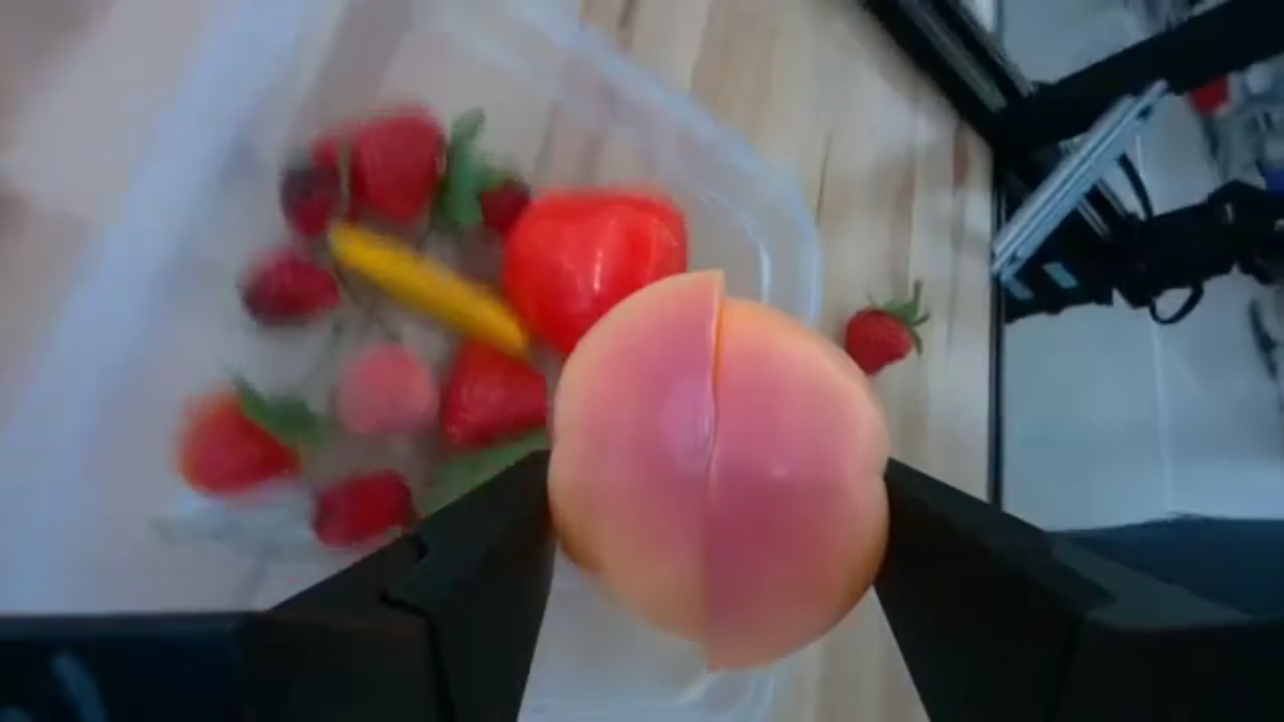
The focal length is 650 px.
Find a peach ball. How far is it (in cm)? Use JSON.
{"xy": [719, 494], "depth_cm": 8.1}
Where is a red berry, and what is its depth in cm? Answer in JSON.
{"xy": [364, 508], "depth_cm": 16.4}
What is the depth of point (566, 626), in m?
0.212
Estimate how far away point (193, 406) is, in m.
0.161
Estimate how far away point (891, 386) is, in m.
0.351
